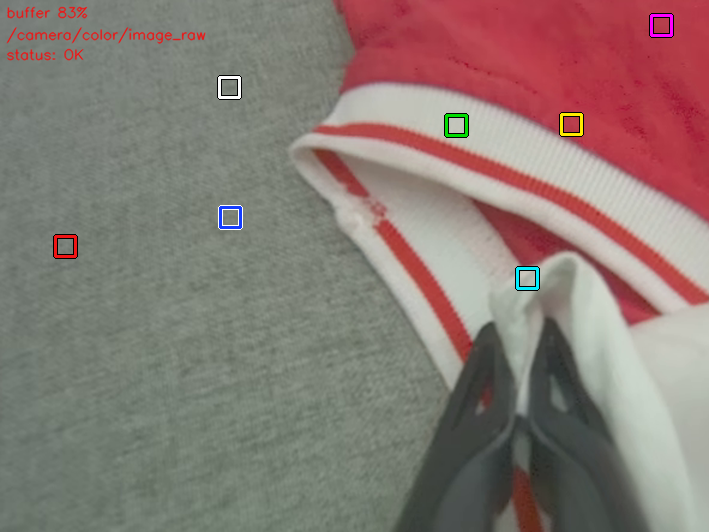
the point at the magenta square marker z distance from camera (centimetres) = 11
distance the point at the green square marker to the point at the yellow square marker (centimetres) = 2
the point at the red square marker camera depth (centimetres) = 13
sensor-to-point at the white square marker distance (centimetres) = 14
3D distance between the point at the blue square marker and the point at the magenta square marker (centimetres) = 10
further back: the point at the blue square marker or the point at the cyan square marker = point at the blue square marker
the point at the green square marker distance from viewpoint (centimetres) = 11
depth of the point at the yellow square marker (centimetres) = 10
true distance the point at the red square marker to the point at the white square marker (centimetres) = 5
